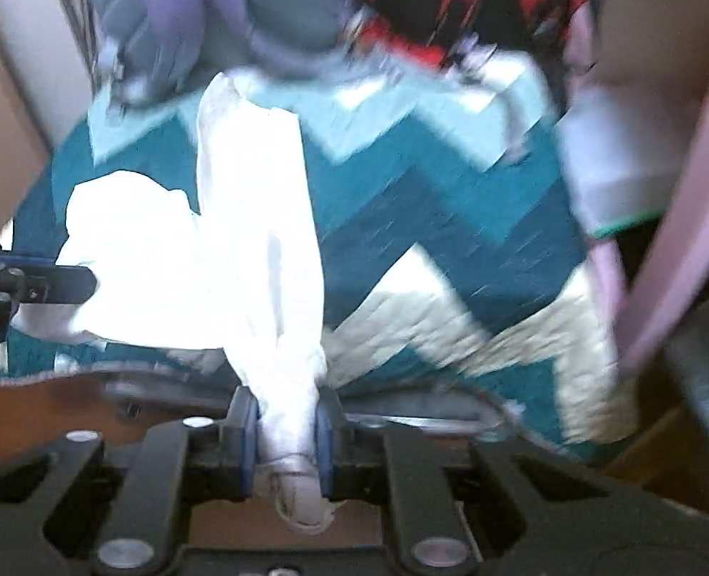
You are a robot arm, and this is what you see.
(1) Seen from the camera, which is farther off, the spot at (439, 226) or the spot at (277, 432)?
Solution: The spot at (439, 226)
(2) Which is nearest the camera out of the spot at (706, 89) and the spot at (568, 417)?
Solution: The spot at (568, 417)
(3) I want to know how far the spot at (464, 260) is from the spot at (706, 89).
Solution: 657 millimeters
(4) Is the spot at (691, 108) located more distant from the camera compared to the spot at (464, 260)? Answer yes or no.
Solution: Yes
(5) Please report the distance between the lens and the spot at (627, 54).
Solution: 696 millimeters
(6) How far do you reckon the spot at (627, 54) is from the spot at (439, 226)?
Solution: 524 millimeters
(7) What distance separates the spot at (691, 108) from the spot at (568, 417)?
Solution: 563 millimeters
